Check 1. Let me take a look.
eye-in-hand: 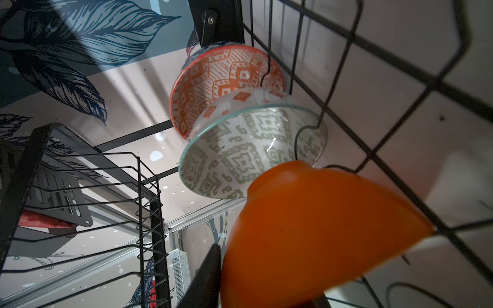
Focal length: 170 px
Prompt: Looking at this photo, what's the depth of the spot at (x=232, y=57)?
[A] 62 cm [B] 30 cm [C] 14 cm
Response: C

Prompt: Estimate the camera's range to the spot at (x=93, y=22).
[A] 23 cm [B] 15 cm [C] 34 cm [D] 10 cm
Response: A

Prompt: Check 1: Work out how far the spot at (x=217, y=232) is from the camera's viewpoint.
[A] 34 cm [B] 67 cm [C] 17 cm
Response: B

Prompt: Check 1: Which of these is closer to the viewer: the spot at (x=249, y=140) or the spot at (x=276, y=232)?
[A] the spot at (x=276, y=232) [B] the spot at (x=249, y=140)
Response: A

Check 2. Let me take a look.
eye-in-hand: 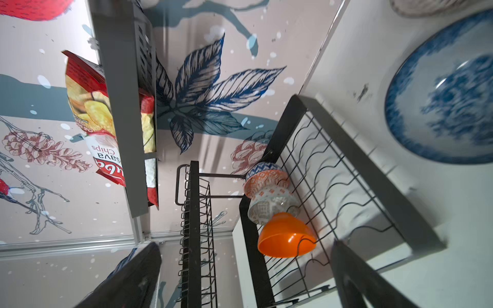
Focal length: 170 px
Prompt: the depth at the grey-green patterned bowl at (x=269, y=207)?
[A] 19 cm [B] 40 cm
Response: B

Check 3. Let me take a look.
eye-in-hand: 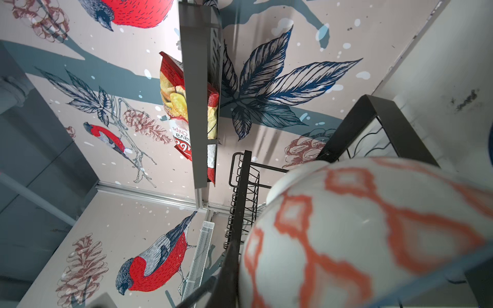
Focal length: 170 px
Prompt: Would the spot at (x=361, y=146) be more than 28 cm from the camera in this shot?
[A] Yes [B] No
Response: A

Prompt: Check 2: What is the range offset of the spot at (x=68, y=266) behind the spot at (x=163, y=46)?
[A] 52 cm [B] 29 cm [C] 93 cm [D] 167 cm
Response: B

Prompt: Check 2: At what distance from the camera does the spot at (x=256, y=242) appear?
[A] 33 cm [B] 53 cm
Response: B

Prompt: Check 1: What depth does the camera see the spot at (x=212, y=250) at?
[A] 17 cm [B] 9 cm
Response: B

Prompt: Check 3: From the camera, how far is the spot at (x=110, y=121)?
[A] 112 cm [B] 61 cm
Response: B

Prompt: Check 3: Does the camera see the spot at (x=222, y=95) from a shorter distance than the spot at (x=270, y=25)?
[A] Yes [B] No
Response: B

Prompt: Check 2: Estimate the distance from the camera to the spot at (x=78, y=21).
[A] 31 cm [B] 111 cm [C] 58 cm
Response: A

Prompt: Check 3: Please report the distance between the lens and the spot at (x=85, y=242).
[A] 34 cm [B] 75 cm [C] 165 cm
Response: B

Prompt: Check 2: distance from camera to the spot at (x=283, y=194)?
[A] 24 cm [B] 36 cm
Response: B

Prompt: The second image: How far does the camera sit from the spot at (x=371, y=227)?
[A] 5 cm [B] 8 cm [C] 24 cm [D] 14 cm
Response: C

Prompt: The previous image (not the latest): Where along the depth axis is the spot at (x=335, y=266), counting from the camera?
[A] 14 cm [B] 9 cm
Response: B

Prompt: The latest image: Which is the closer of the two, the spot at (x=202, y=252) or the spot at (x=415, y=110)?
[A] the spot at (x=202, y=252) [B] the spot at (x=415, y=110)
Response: B

